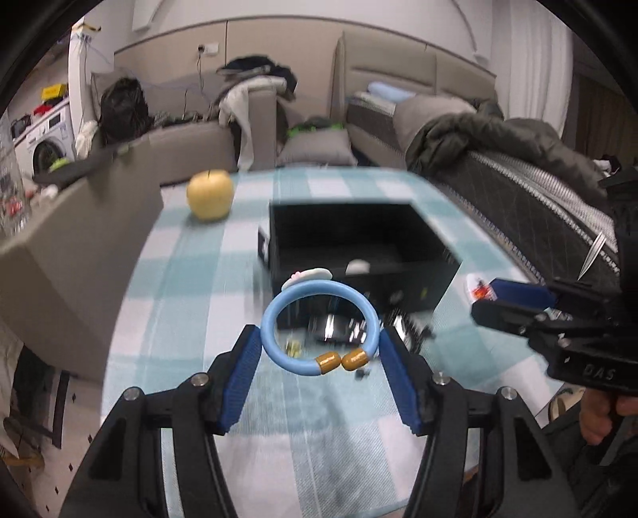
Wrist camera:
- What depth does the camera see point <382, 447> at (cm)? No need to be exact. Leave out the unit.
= 15
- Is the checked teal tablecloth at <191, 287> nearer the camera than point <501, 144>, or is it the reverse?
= checked teal tablecloth at <191, 287>
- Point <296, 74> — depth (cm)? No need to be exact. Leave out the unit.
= 144
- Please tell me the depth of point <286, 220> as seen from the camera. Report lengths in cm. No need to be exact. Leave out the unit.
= 27
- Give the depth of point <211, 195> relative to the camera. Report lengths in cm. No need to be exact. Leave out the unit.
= 31
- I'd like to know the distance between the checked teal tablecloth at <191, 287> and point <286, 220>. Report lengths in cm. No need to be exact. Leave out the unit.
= 14
